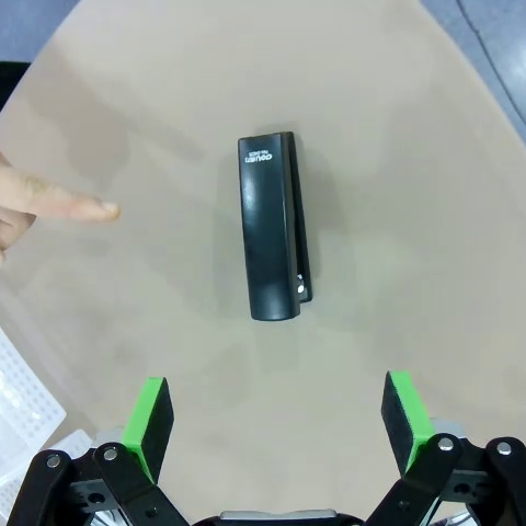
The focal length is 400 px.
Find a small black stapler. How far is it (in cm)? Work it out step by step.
Location: (274, 224)
Endpoints: (264, 134), (283, 320)
Size in the image = √((283 − 264)² + (320 − 134)²) = 187 px
Actual size ≈ 11.0 cm
Distance from the camera = focal length × actual size ÷ size in the image = 400 × 11.0 ÷ 187 = 23.5 cm
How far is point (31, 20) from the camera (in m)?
1.168
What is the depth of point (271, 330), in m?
0.303
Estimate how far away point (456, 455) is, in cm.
8.6
